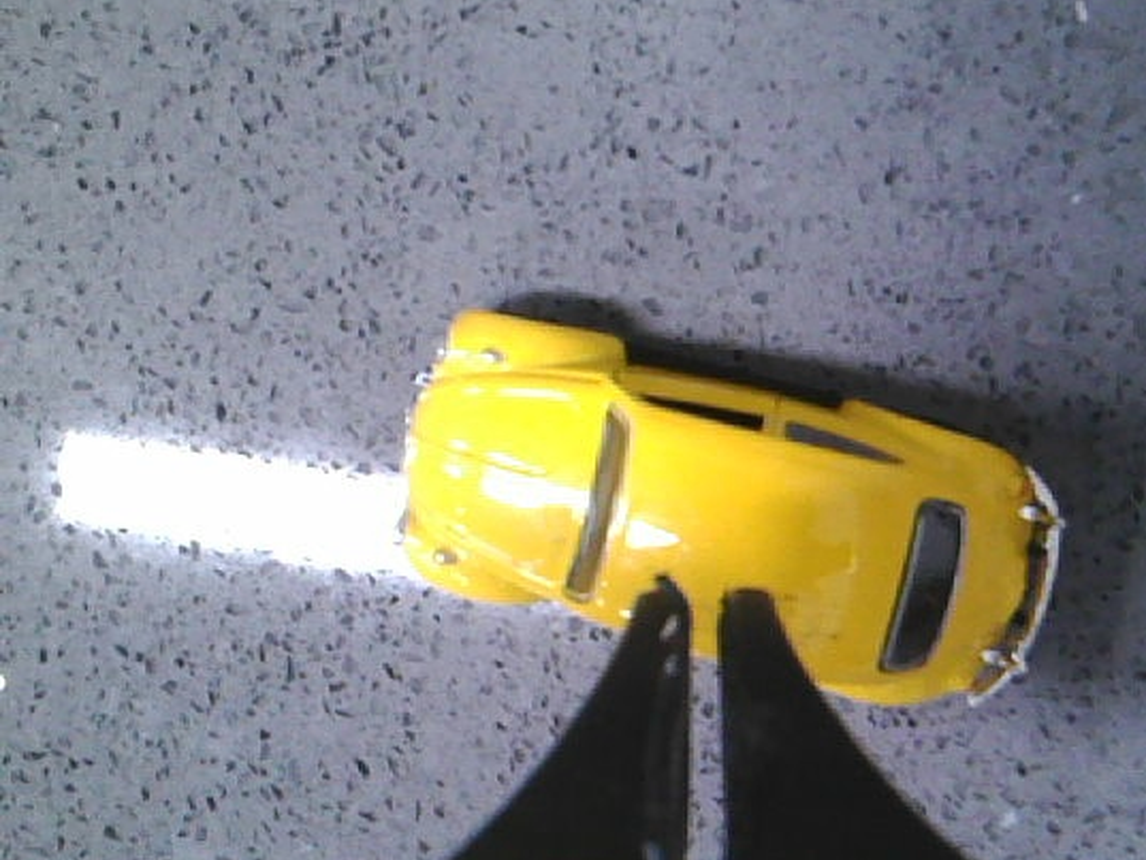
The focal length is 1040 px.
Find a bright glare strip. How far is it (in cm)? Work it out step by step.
Pixel: (216, 491)
Opposite edges: (235, 554), (249, 457)
Size in pixels = √((249 - 235)² + (554 - 457)²) = 98 px
Real size ≈ 1.8 cm
Depth = focal length · real size / size in pixels = 1040 · 1.8 / 98 = 19.1 cm
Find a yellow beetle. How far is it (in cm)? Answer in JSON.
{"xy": [726, 523], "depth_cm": 14.7}
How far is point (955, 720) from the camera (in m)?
0.185
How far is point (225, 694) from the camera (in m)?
0.194
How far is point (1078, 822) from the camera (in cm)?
18.4
